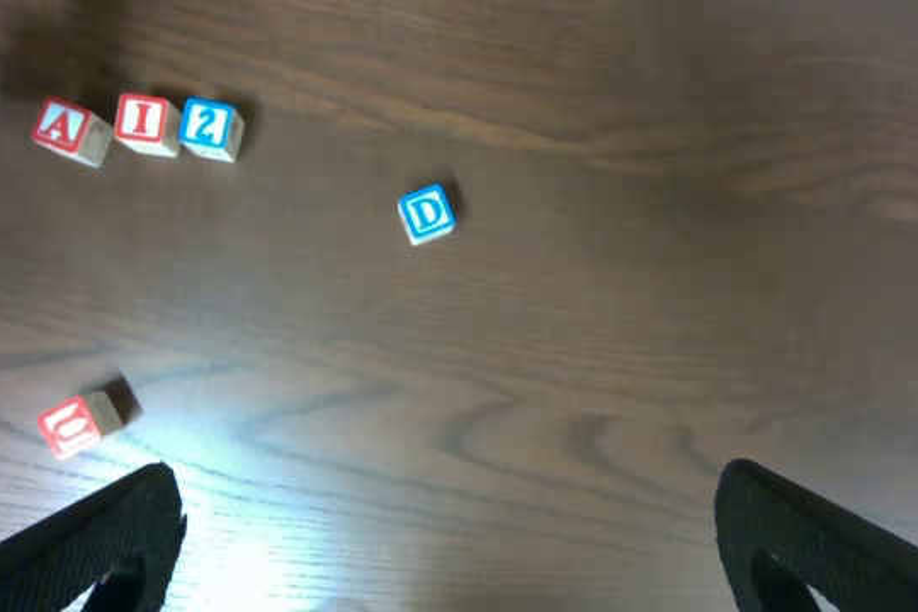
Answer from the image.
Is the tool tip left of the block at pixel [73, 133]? No
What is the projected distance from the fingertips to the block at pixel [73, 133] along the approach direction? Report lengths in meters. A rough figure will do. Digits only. 0.29
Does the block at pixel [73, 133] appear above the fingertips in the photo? Yes
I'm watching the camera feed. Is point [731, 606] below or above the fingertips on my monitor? Below
